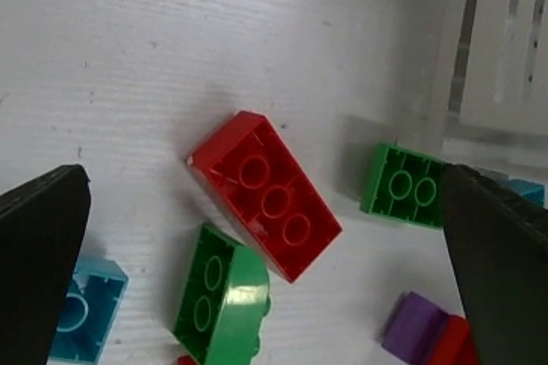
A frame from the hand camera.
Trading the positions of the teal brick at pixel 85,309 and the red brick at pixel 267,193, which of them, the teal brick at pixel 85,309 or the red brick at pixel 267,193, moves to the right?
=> The teal brick
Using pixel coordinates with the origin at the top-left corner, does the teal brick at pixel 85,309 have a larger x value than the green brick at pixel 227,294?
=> No
